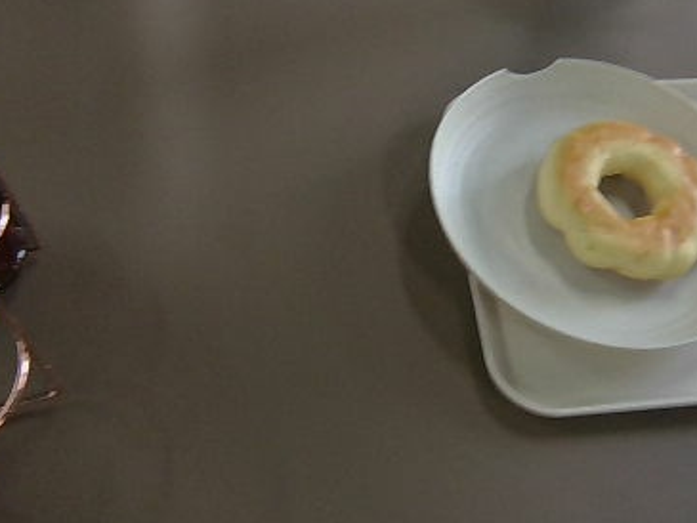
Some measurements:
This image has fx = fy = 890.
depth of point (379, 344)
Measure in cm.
48.9
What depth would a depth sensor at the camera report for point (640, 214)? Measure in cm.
52.7
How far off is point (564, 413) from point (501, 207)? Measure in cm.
12.9
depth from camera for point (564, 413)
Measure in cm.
46.6
